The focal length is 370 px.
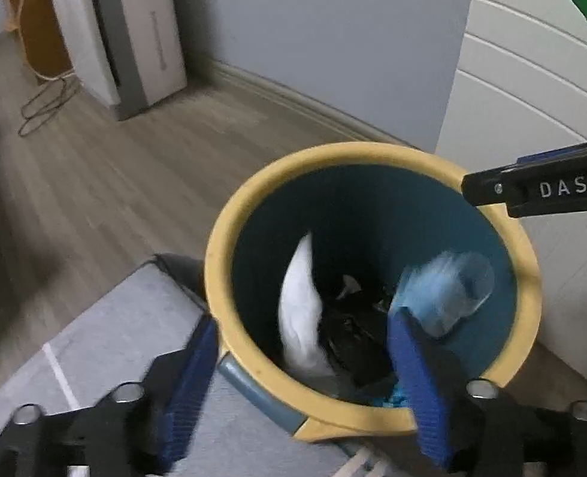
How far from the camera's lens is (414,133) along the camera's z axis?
2.019ft

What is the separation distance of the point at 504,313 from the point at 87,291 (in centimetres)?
59.8

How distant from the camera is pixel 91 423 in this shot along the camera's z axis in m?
0.064

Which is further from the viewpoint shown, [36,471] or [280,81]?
[280,81]

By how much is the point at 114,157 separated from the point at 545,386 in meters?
0.954

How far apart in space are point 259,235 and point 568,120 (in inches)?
12.72

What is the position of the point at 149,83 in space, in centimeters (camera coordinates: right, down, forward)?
(-38.6, -40.7, 86.3)

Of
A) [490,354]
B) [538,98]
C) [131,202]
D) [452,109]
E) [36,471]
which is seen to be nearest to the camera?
[36,471]

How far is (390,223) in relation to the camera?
1.300ft

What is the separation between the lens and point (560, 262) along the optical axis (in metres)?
0.367

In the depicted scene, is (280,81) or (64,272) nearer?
(64,272)

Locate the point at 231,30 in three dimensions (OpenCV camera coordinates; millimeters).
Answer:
(-153, -496, 776)

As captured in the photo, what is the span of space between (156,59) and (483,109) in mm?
819

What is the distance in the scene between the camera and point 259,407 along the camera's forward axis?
8.35 inches

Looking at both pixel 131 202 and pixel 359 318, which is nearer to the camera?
pixel 359 318

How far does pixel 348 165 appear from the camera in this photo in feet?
1.131

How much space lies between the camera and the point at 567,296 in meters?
0.379

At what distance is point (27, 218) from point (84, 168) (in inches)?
7.09

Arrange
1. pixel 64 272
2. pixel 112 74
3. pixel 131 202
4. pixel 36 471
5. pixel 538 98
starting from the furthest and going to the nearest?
pixel 112 74
pixel 131 202
pixel 64 272
pixel 538 98
pixel 36 471

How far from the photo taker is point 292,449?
0.207 meters

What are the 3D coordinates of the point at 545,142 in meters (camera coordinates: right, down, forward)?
(0.261, -0.099, 0.309)

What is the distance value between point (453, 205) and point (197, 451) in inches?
11.88

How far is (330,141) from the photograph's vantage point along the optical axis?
76.6 centimetres
